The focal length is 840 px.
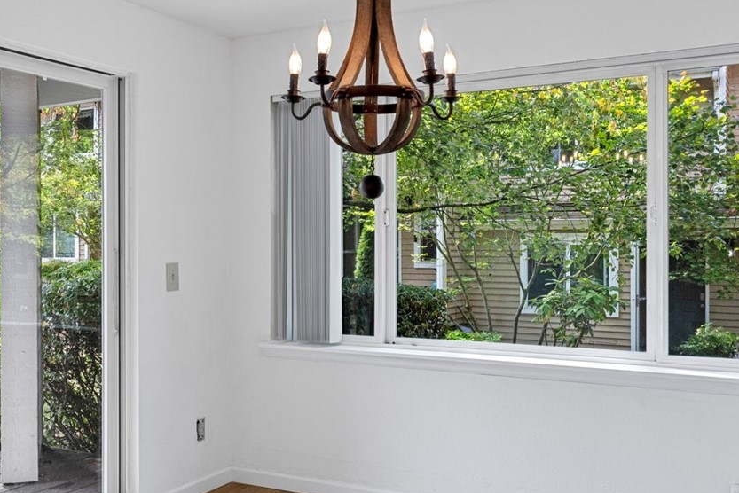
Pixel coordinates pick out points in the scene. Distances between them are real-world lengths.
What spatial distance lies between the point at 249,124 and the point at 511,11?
1.54 meters

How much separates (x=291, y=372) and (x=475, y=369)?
42.0 inches

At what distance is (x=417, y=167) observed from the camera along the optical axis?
4.41m

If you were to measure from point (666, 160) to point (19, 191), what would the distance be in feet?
9.30

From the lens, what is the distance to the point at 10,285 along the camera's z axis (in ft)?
11.3

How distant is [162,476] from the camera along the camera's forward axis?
420cm

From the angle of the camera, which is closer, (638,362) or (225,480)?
(638,362)

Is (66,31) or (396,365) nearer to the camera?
(66,31)

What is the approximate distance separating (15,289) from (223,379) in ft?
4.89

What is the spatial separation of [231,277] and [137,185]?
0.91 m

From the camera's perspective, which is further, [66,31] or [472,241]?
[472,241]

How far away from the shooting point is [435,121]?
4.32 m

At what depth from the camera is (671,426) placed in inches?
146

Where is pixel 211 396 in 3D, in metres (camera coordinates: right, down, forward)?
(-0.88, 0.83, 4.58)

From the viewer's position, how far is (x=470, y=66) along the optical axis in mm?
4147

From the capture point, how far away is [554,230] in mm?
4098

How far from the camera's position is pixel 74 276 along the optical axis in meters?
3.82

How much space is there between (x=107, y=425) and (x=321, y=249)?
143 centimetres

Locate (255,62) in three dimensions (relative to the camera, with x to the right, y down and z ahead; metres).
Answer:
(-0.64, -1.03, 4.68)

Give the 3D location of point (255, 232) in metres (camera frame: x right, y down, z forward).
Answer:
(-0.64, -0.08, 4.66)

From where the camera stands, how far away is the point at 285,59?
4575mm
